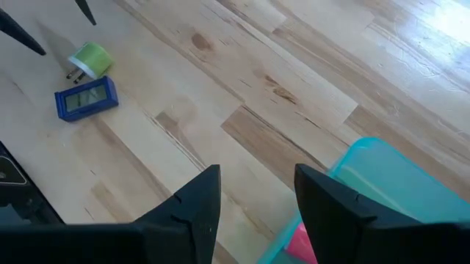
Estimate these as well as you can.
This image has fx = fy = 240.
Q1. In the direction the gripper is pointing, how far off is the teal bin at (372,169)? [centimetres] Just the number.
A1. 13.0

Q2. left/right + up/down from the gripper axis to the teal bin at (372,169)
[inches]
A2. 5.2 to the right, 2.8 down

